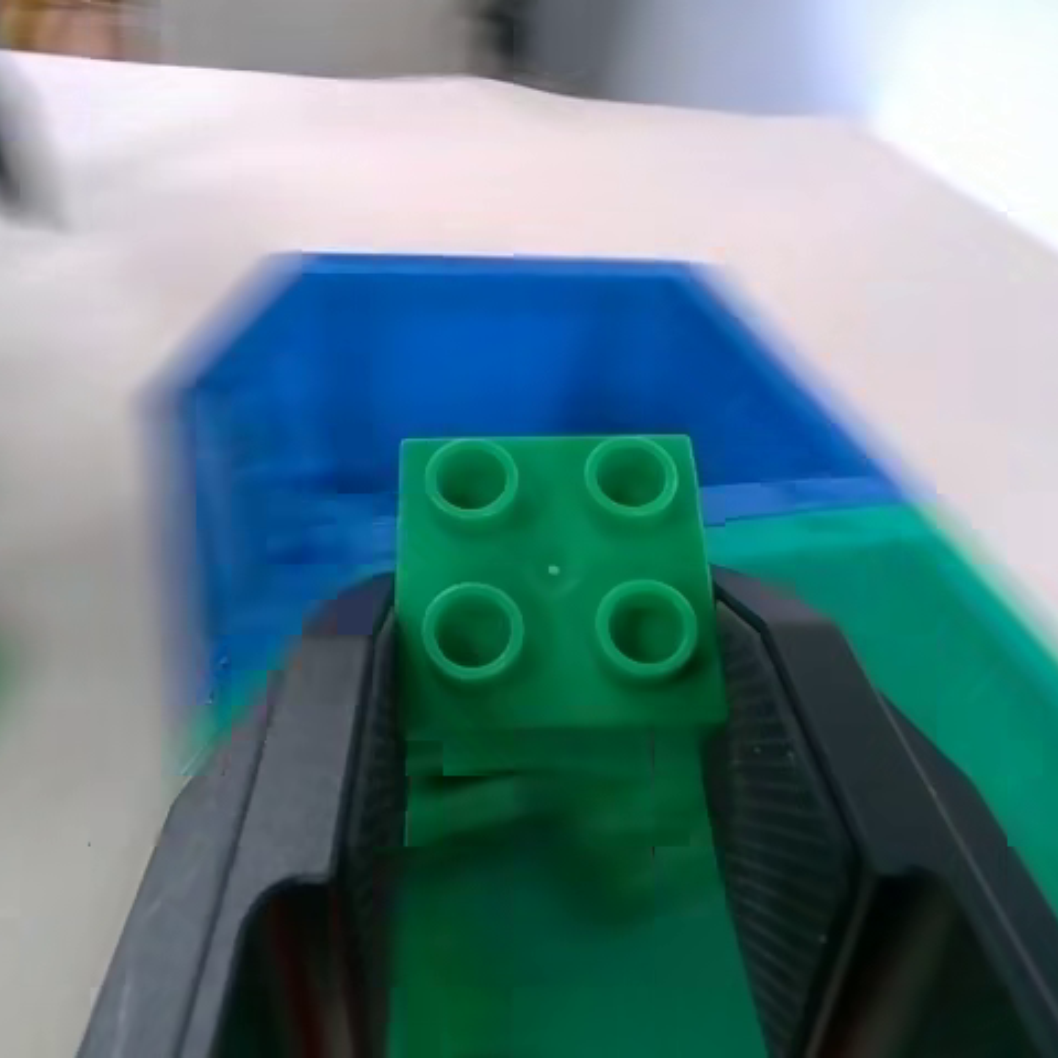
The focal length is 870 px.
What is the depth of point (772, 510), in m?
0.205
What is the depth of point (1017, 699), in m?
0.191
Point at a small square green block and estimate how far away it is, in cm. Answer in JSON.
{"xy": [554, 600], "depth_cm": 8.4}
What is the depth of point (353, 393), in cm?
26.8
